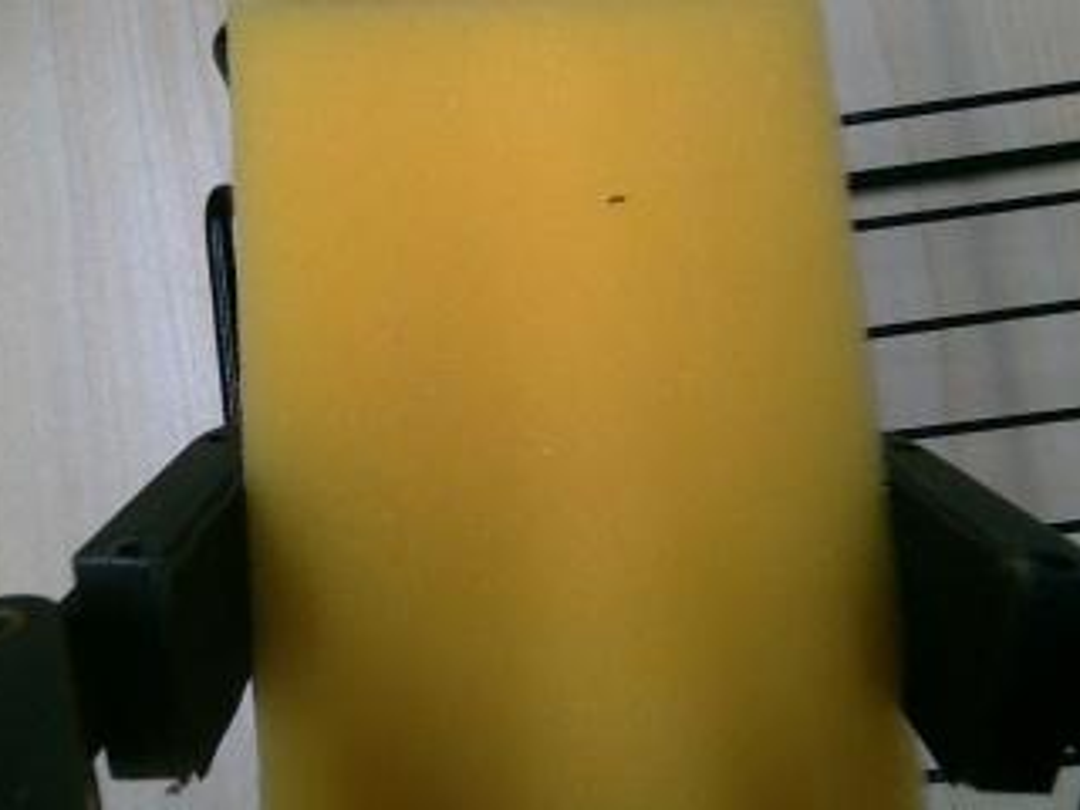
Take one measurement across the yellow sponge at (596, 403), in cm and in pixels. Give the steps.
True size ≈ 6.5 cm
Edges: (246, 416), (866, 394)
Size in the image = √((866 - 246)² + (416 - 394)²) = 620 px
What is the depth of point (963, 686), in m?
0.068
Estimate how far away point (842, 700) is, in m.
0.071
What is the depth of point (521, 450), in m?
0.069
